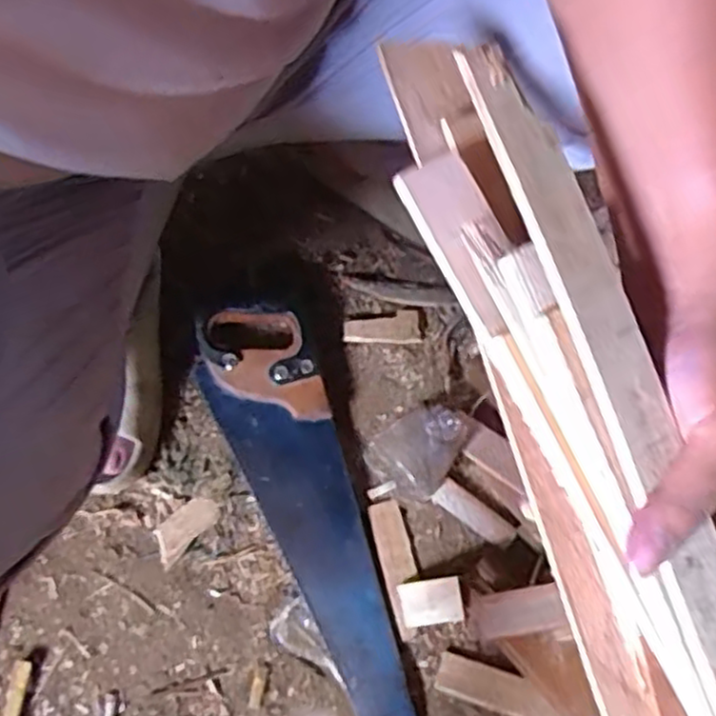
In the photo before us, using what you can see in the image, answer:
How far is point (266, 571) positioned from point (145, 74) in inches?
19.40

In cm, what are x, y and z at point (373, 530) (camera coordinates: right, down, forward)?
(1.5, 16.9, 69.2)

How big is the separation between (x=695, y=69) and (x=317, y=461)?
19.00 inches

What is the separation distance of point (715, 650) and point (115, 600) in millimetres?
535

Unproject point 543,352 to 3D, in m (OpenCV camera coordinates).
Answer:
(0.083, -0.002, 0.323)

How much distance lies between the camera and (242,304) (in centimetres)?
74.0

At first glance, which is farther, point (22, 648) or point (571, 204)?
point (22, 648)

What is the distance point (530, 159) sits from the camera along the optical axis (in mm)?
316

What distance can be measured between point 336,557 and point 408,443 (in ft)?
0.440

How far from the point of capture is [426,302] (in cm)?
77.0

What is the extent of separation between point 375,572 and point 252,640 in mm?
132

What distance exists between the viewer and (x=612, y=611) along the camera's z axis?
0.359 meters

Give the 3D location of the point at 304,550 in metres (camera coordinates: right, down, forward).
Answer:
(-0.052, 0.186, 0.680)

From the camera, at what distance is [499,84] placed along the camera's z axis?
0.320 metres

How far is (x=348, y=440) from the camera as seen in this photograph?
28.30 inches

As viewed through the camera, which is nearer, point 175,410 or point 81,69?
point 81,69

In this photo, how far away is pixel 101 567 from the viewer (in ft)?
2.212

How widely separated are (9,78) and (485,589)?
1.867 ft

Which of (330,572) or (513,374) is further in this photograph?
(330,572)

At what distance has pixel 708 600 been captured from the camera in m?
0.304

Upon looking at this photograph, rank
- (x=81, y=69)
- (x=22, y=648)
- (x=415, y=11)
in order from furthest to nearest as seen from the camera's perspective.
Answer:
(x=22, y=648), (x=415, y=11), (x=81, y=69)

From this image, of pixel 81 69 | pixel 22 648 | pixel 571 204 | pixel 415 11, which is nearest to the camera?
pixel 81 69

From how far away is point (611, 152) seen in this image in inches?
13.94
